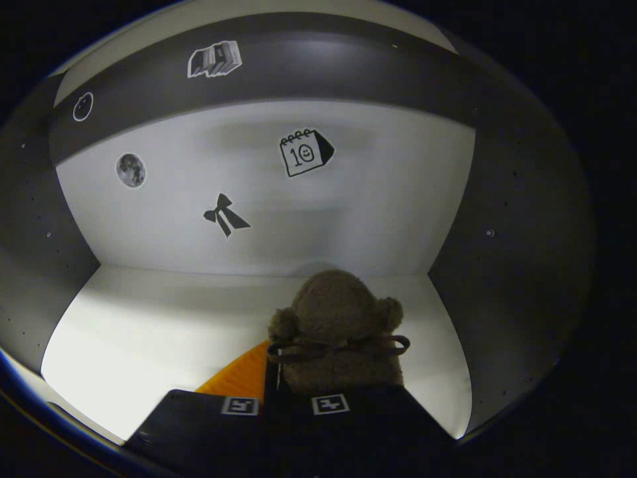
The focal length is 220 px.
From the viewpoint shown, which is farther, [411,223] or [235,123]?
[411,223]

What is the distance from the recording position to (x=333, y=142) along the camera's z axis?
149 mm

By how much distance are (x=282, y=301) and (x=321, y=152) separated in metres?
0.166

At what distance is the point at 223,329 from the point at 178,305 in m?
0.065

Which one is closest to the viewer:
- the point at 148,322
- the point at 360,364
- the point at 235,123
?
the point at 360,364

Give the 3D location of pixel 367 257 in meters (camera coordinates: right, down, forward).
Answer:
(0.055, 0.022, 0.227)

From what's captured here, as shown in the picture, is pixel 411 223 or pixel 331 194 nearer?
pixel 331 194

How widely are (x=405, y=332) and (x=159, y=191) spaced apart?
0.289 meters

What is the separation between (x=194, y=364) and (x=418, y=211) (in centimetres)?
26.5

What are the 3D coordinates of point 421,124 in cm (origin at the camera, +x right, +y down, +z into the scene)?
(9.4, -10.9, 14.0)

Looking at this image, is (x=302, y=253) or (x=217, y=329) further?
(x=302, y=253)

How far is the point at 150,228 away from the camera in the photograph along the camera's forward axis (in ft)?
0.578

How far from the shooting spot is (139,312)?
0.525 ft

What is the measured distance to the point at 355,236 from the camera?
208 millimetres

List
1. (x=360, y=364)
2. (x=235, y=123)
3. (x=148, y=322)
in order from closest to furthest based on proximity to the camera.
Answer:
(x=360, y=364), (x=235, y=123), (x=148, y=322)

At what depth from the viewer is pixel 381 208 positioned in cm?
19.0

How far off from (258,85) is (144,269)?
288mm

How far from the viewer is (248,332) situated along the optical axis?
171mm

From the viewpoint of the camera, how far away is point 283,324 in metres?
0.119

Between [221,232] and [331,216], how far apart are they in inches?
4.22

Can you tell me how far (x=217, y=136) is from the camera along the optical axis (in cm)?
13.3

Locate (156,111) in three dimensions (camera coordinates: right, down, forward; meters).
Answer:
(-0.128, -0.126, 0.105)

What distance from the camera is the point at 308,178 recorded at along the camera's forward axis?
167mm
